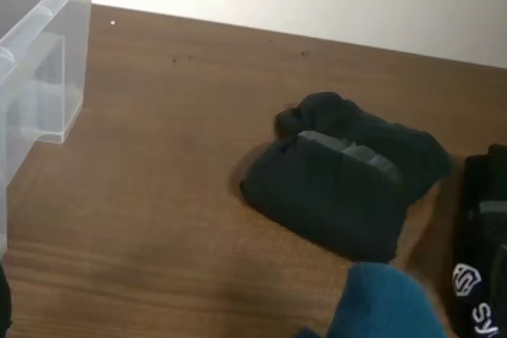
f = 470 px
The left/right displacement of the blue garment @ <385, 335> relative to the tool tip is two inches to the right.
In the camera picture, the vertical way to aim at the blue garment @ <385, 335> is down.
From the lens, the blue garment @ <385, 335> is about six inches away.
